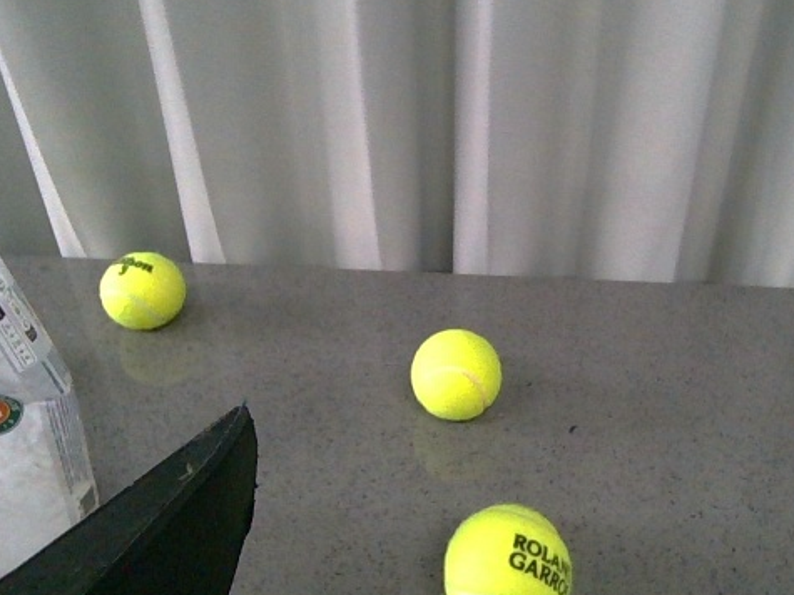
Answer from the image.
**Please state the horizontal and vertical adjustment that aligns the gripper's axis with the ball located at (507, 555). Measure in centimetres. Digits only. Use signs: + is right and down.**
[1.1, 22.0]

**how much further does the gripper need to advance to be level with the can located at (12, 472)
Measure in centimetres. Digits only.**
15.3

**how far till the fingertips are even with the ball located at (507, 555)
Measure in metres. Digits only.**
0.146

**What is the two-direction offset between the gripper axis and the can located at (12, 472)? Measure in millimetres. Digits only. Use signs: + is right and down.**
[-230, 171]

